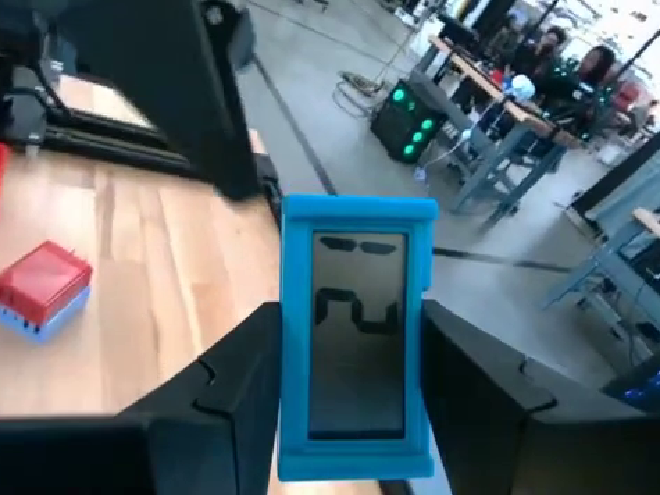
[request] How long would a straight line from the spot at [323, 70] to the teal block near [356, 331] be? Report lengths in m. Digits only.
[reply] 4.47
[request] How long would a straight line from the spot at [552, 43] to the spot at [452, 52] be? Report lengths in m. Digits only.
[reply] 0.70
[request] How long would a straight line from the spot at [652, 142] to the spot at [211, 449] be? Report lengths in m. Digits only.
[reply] 5.88
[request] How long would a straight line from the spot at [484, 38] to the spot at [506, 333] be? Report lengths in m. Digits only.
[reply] 2.30
